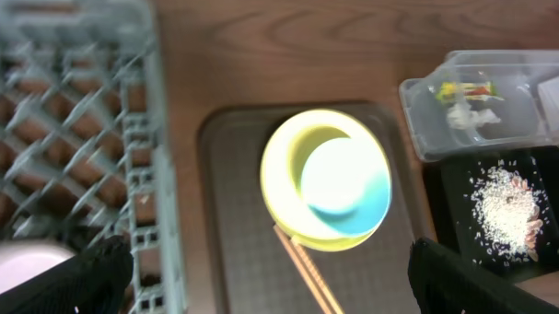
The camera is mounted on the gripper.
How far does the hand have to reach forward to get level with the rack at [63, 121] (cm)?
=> Roughly 24.5 cm
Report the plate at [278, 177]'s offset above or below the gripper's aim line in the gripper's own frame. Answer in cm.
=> Down: 13.3 cm
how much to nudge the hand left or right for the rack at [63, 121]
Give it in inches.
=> Left: 9.1 in
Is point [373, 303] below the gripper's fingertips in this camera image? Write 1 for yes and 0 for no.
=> 1
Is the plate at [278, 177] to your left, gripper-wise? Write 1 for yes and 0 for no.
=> 0
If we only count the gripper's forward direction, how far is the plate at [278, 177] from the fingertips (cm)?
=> Roughly 26.4 cm
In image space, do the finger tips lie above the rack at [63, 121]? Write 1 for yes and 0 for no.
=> 0
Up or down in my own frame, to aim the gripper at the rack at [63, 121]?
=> Down
